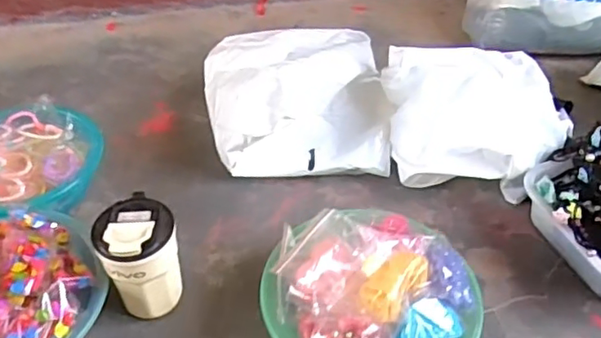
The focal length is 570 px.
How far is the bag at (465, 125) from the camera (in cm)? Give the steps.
Endpoints: (390, 124), (573, 124)
Actual size ≈ 26.9 cm
Size in the image = 573 - 390 = 183 px
Depth = focal length * actual size / size in the image = 570 * 26.9 / 183 = 83.8 cm
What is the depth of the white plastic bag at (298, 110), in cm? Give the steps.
Endpoints: (206, 104), (391, 104)
Actual size ≈ 28.9 cm
Size in the image = 391 - 206 = 185 px
Depth = focal length * actual size / size in the image = 570 * 28.9 / 185 = 89.0 cm
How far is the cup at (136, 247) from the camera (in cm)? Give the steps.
Endpoints: (116, 201), (174, 308)
Actual size ≈ 13.8 cm
Size in the image = sqrt((174 - 116)^2 + (308 - 201)^2) = 122 px
Depth = focal length * actual size / size in the image = 570 * 13.8 / 122 = 64.5 cm
